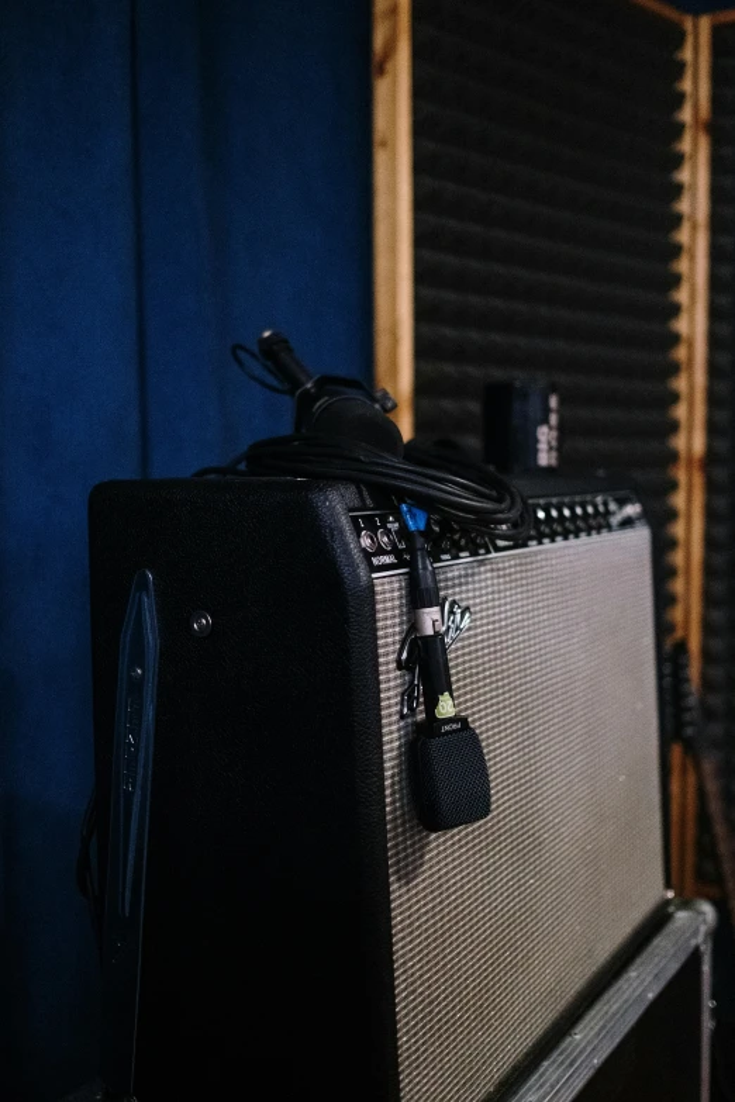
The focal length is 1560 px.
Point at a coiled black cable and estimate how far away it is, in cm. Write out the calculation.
Pixel: (396, 476)
Endpoints: (199, 470), (528, 510)
Size in the image = √((528 - 199)² + (510 - 470)²) = 331 px
Physical size ≈ 27.4 cm
Distance = focal length · physical size / size in the image = 1560 · 27.4 / 331 = 129.1 cm
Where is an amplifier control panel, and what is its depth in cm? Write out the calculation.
Pixel: (476, 545)
Endpoints: (361, 545), (642, 511)
Size in the image = √((642 - 361)² + (545 - 511)²) = 283 px
Physical size ≈ 26.0 cm
Distance = focal length · physical size / size in the image = 1560 · 26.0 / 283 = 143.3 cm
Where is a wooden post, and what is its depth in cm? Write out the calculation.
Pixel: (693, 418)
Endpoints: (686, 890), (700, 17)
Size in the image = √((700 - 686)² + (890 - 17)²) = 873 px
Physical size ≈ 133.1 cm
Distance = focal length · physical size / size in the image = 1560 · 133.1 / 873 = 237.8 cm
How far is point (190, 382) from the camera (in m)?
1.69
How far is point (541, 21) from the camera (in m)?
2.08
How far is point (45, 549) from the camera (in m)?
1.55
